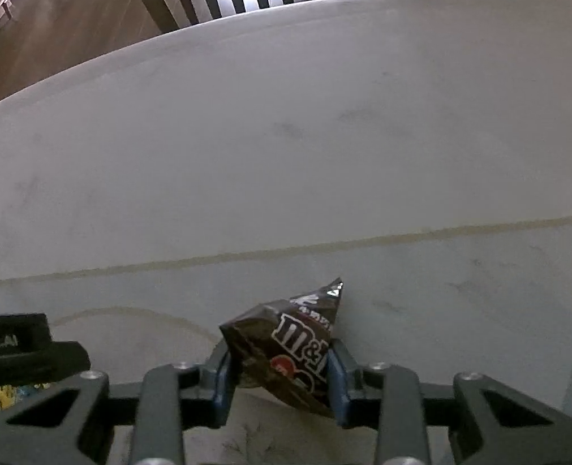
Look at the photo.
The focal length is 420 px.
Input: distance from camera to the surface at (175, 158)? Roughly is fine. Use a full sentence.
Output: Relative to the camera, the surface at (175, 158) sits at a depth of 0.27 metres.
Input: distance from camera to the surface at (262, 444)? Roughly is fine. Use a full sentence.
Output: Relative to the camera, the surface at (262, 444) sits at a depth of 0.18 metres.
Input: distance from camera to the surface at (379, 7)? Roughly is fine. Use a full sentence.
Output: Relative to the camera, the surface at (379, 7) sits at a depth of 0.29 metres.
